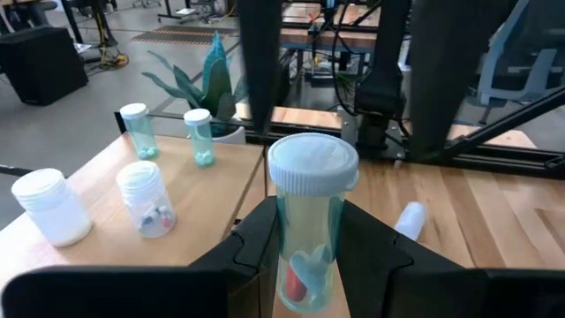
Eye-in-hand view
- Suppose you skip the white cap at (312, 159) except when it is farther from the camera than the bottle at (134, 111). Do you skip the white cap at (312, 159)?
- yes
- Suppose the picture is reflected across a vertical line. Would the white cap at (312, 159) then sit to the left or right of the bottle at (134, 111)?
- left
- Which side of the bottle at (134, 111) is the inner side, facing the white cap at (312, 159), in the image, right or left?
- right
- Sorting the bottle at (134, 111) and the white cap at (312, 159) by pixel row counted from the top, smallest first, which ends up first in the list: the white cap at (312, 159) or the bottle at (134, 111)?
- the bottle
